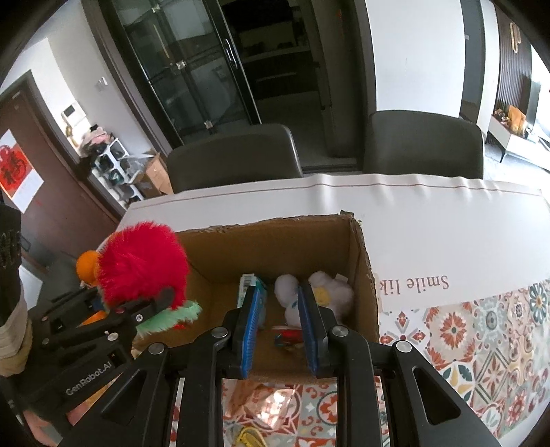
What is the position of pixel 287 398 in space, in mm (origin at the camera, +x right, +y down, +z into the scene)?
(13, 216, 223)

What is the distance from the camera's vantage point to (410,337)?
0.235 m

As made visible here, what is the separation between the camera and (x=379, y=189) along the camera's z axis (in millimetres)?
398

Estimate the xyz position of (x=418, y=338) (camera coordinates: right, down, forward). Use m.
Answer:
(0.203, 0.147, 0.231)

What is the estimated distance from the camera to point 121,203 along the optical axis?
161.7 centimetres

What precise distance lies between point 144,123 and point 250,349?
66.74 inches

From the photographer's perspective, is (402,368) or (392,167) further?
(392,167)

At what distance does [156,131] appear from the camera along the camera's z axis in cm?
128.4

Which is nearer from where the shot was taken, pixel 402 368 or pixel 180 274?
pixel 402 368

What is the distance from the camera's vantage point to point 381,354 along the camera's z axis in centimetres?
6.5

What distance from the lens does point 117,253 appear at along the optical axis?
0.108m

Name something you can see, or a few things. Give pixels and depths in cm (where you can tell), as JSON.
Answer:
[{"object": "cardboard box", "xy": [357, 261], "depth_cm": 19.9}, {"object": "red snack packet", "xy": [288, 335], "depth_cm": 25.9}, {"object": "pompom", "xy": [141, 261], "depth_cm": 11.3}, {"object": "white plush flower", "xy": [323, 295], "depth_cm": 23.6}, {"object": "teal-edged packet", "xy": [245, 285]}]

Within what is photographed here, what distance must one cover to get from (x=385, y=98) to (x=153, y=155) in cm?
167.6

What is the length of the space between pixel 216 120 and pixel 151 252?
1.470 meters

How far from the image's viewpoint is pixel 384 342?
0.244 meters

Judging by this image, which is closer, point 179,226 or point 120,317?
point 120,317

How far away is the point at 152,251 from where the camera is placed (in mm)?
122

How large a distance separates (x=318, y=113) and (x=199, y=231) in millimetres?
2396
